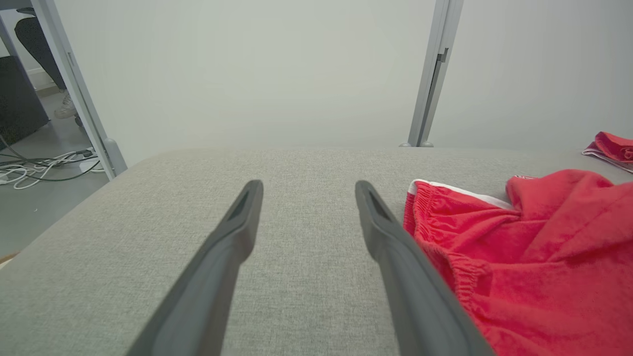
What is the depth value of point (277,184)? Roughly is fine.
33 cm
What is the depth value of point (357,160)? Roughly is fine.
39 cm
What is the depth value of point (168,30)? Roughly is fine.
63 cm
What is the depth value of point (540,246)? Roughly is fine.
19 cm
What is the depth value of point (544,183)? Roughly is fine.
22 cm
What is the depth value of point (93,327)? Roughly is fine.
17 cm
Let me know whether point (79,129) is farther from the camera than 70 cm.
yes
